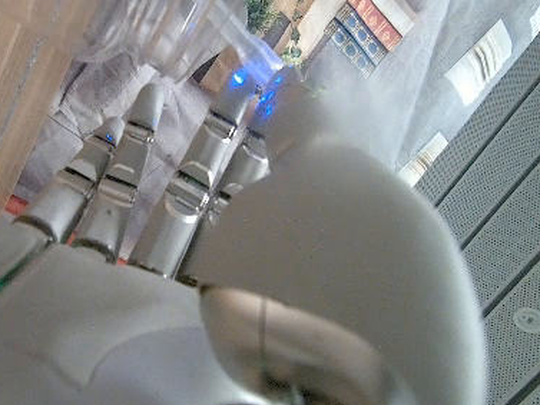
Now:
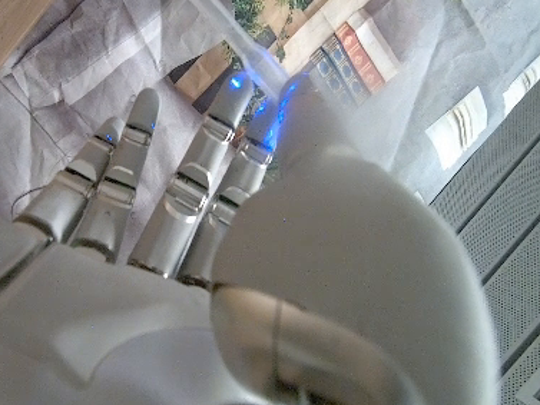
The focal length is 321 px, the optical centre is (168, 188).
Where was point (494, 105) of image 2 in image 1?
[520, 31]
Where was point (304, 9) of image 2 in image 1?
out of view
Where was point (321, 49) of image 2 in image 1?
[335, 20]
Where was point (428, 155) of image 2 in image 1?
[449, 96]
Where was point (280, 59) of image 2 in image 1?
[293, 42]
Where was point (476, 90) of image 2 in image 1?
[498, 24]
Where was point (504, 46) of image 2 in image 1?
out of view
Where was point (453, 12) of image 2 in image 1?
out of view
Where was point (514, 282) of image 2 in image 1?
out of view
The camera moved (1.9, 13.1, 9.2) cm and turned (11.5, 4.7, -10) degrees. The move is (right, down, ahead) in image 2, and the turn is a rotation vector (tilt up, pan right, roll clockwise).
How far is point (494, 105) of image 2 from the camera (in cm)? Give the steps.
Same point in image 1: (520, 31)
Lens distortion: small, but non-square pixels can throw off triangulation
Estimated depth ≈ 67.5 cm
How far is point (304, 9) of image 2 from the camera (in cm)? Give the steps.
Same point in image 1: out of view, so can't triangulate
Estimated depth ≈ 60.8 cm
